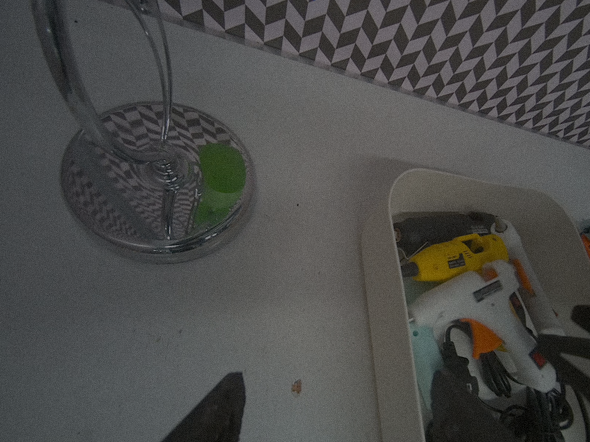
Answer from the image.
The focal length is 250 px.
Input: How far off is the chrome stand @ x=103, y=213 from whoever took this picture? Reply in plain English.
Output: The distance between the lens and the chrome stand @ x=103, y=213 is 252 mm.
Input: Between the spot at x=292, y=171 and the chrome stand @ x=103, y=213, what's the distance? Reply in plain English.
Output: A straight line from the spot at x=292, y=171 to the chrome stand @ x=103, y=213 would be 199 mm long.
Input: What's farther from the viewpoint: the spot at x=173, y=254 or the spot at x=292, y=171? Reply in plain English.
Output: Of the spot at x=173, y=254 and the spot at x=292, y=171, the one farther from the camera is the spot at x=292, y=171.
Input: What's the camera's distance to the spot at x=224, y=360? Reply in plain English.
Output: In this image, the depth of the spot at x=224, y=360 is roughly 222 mm.
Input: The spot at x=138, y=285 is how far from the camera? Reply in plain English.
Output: From the lens, the spot at x=138, y=285 is about 240 mm away.
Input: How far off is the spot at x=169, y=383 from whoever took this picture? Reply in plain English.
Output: The estimated depth of the spot at x=169, y=383 from the camera is 210 mm.
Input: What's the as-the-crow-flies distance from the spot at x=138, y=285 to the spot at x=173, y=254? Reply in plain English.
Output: Measured point to point, the spot at x=138, y=285 and the spot at x=173, y=254 are 37 mm apart.
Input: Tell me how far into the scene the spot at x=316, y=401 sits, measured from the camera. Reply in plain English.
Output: Measured from the camera, the spot at x=316, y=401 is 218 mm away.
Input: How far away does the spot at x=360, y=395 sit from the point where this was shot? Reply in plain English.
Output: From the lens, the spot at x=360, y=395 is about 226 mm away.
